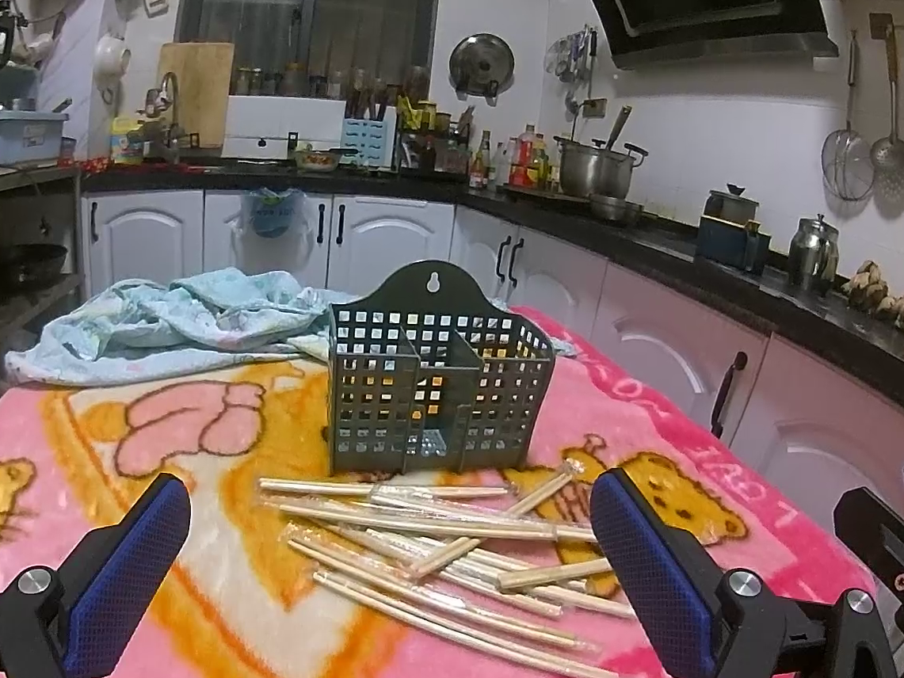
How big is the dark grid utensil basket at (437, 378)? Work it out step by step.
Real size: about 17.4 cm
Edges: (441, 261), (441, 468)
Size in pixels = 468 - 261 = 207 px
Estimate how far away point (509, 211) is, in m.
1.201
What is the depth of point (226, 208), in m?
1.436
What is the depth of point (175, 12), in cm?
157.4
